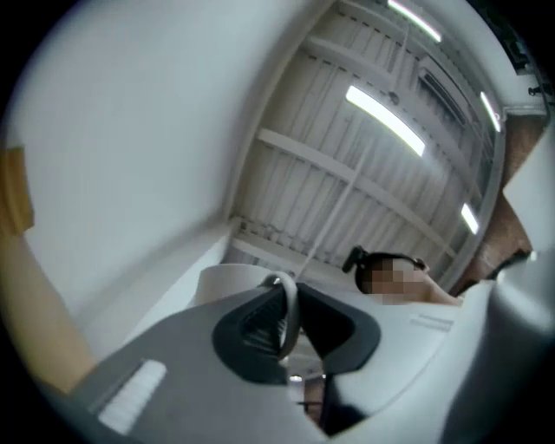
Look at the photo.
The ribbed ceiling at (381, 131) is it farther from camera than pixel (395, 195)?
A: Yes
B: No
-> B
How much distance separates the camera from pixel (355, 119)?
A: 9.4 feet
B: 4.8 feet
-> B
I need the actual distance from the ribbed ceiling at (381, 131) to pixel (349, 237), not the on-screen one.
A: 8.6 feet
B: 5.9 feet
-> B
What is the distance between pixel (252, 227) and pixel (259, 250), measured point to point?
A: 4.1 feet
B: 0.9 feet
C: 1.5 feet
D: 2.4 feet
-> C
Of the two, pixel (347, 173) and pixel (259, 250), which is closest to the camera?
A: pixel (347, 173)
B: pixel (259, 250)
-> A
